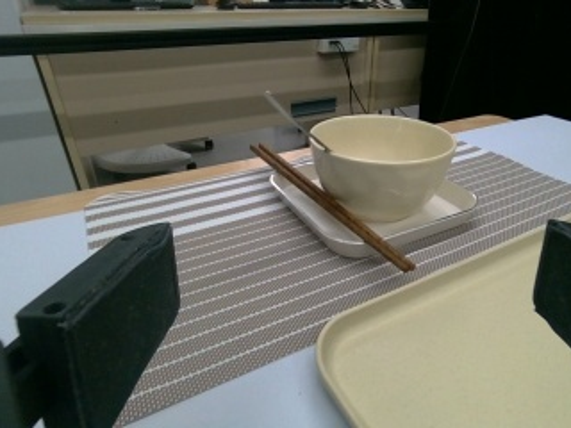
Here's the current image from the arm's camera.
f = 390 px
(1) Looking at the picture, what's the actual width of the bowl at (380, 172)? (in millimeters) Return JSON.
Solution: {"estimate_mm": 100}
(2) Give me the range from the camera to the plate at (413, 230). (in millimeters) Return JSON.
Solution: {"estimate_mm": 297}
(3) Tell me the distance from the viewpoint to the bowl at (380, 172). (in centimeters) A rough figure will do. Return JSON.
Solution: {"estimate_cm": 28}
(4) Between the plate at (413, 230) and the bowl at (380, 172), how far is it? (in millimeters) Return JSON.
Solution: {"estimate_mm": 55}
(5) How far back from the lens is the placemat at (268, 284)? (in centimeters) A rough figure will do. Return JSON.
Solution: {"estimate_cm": 26}
